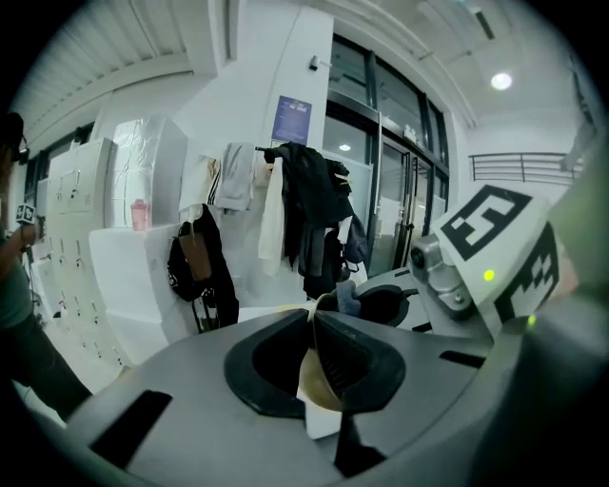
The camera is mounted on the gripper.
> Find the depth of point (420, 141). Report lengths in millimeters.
Approximately 1911mm.
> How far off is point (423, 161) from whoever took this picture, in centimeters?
Approximately 209.3cm.
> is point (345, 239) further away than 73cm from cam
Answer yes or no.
Yes.
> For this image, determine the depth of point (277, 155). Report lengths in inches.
Approximately 30.6in.
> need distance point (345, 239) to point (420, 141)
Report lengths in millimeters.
Approximately 2726mm.
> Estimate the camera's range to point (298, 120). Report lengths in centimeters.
Approximately 101.1cm.
